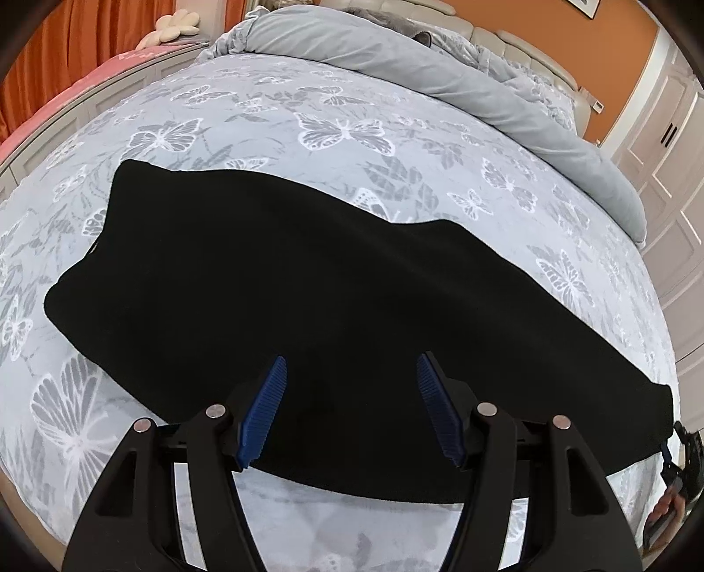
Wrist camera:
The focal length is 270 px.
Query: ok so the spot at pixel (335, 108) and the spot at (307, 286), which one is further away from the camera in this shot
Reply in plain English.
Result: Looking at the spot at pixel (335, 108) and the spot at (307, 286), the one further back is the spot at pixel (335, 108).
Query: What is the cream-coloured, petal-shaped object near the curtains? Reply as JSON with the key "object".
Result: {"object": "flower-shaped cushion"}
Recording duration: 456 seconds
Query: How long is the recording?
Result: The recording lasts 456 seconds.
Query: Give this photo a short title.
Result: Gripper Over Black Fabric on a Bed
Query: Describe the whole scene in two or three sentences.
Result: A wide-angle view shows a large black piece of fabric spread over a bed with pale grey, butterfly-patterned bedding. Two dark gripper fingers with blue pads reach in from the bottom, and part of another gripper and a hand show at the right edge. Orange curtains, an orange wall and white cabinet doors are visible in the background.
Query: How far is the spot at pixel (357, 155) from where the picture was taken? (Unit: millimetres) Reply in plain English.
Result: The range from the camera to the spot at pixel (357, 155) is 328 mm.
